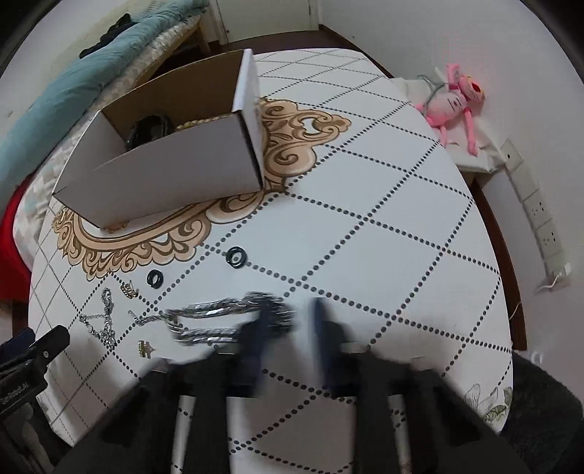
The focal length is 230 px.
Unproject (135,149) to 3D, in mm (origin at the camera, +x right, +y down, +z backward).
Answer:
(-88, -56, -97)

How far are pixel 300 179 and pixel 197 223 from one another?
0.08m

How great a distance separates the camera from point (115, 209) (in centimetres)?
14.3

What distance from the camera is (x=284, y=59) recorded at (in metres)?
0.24

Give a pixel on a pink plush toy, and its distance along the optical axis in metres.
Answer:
[453,102], 0.421 metres

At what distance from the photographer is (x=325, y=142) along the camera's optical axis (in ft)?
0.56

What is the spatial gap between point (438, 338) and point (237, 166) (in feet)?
0.55

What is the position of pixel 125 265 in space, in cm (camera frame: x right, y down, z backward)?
(-13.4, 1.4, -14.7)

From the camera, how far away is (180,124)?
0.640 ft

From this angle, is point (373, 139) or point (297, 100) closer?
point (373, 139)

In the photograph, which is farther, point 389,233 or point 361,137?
point 361,137

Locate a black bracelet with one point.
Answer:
(148,129)

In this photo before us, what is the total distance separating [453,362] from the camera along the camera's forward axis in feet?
0.34

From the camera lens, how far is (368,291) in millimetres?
127

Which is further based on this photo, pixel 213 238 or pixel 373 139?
pixel 373 139

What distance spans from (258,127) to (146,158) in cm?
8.2

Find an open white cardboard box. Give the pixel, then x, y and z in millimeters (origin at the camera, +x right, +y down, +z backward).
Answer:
[164,182], at (-85, -44, -131)

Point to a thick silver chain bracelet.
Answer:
(223, 321)

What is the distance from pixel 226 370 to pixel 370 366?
0.06 metres

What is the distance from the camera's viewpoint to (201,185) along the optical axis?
0.465 feet

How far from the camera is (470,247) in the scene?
12.9 centimetres

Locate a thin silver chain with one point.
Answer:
(102, 321)
